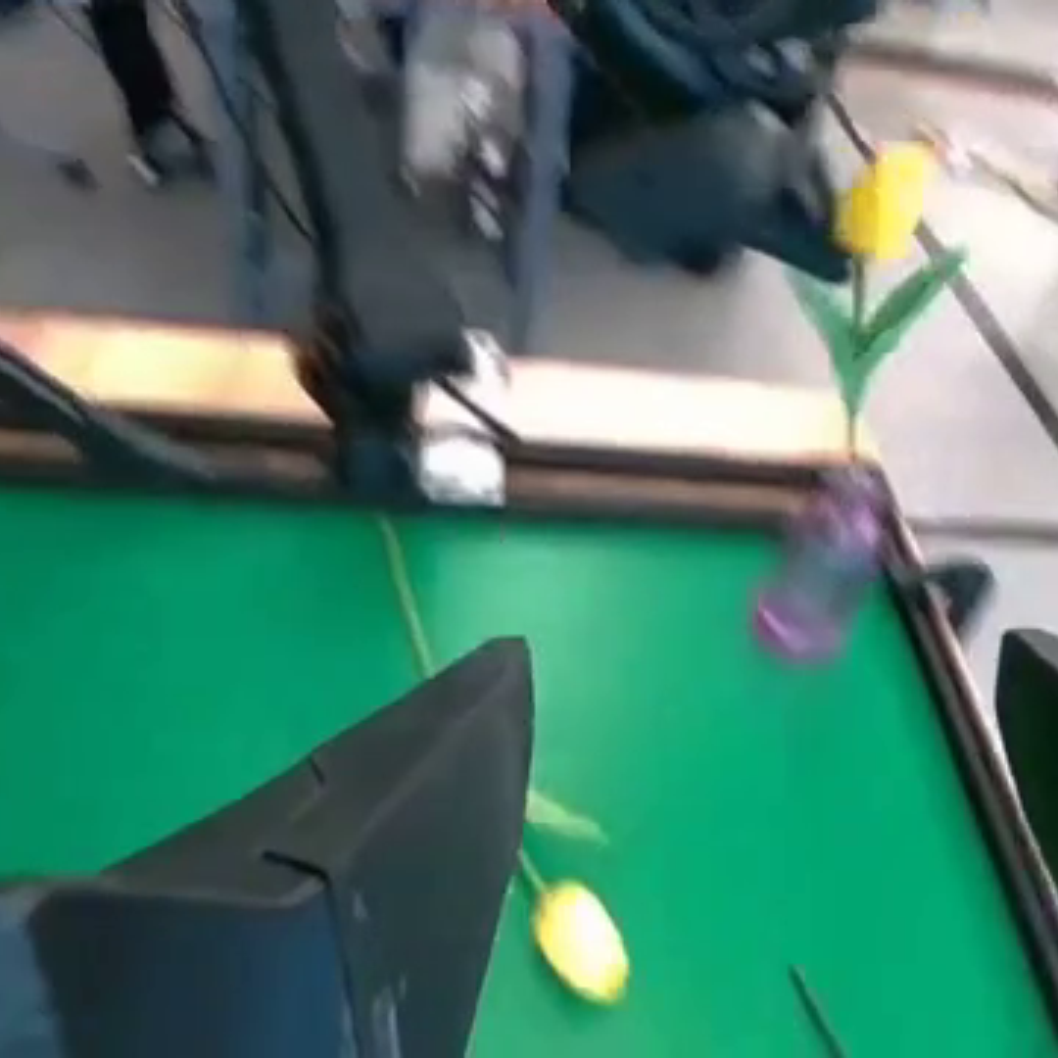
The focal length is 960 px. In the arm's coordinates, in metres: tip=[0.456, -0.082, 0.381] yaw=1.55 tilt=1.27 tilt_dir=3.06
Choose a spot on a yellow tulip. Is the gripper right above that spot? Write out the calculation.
Yellow tulip: pixel (883, 204)
Spot straight below the gripper: below the image
Gap right in the image ≈ 0.095 m
Gap up in the image ≈ 0.329 m
Image right, in the arm's axes = (cos(yaw), sin(yaw)) = (cos(1.55), sin(1.55)) = (0.021, 1.000)
Image up, in the arm's axes = (-sin(yaw), cos(yaw)) = (-1.000, 0.021)
Move = gap right · image right + gap up · image up = 0.095 · (0.021, 1.000) + 0.329 · (-1.000, 0.021) = (-0.327, 0.102) m
New position = tip + move = (0.456, -0.082) + (-0.327, 0.102) = (0.129, 0.020) m
Length of the move = √((-0.327)² + 0.102²) = 0.343 m
Lined up (within 0.02 m)? 0.343 ≥ 0.02, so no
